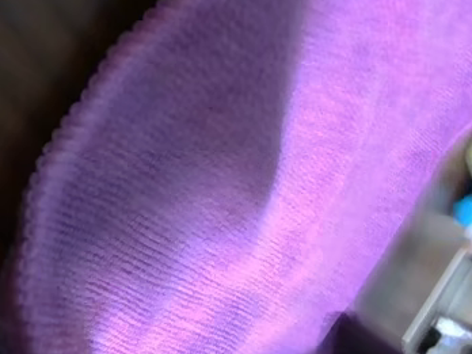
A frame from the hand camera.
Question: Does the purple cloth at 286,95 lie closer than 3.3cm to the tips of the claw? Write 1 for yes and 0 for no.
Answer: 0

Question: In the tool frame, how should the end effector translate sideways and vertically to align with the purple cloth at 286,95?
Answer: 3.3cm right, then 3.8cm up

